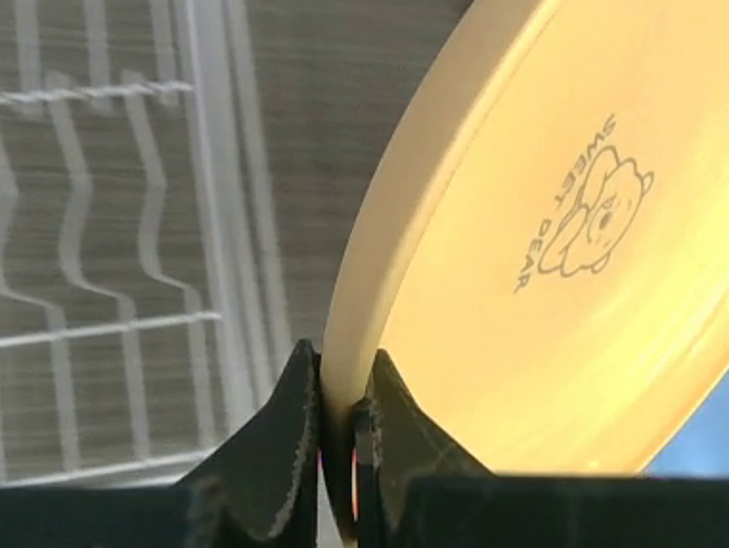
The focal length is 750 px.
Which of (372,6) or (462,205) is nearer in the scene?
(462,205)

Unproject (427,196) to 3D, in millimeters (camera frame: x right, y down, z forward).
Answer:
(8, -10, 99)

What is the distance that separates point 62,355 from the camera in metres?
0.35

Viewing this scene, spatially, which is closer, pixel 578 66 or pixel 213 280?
pixel 578 66

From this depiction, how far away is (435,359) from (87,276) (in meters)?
0.24

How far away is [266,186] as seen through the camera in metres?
0.38

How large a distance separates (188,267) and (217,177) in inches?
1.87

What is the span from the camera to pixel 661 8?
5.82 inches

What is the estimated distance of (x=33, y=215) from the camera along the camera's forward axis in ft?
1.16

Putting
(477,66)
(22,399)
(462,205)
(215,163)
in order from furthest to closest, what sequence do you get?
(215,163), (22,399), (462,205), (477,66)

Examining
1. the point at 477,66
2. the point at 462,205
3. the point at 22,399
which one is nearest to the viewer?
the point at 477,66

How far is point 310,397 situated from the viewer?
0.365ft

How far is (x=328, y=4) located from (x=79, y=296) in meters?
0.20

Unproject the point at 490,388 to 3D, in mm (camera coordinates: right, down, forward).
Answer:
(32, 29, 190)

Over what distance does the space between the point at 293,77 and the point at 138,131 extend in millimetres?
84

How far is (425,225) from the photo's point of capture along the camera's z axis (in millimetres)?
102

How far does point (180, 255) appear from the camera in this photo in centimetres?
36.8

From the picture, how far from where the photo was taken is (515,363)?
0.19 m

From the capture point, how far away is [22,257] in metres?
0.35

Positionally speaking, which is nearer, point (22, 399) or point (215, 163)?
point (22, 399)

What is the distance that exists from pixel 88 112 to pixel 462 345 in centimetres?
26.9

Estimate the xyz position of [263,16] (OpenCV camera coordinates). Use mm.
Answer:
(-53, -135, 391)

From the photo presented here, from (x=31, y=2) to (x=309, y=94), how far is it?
14.3 centimetres
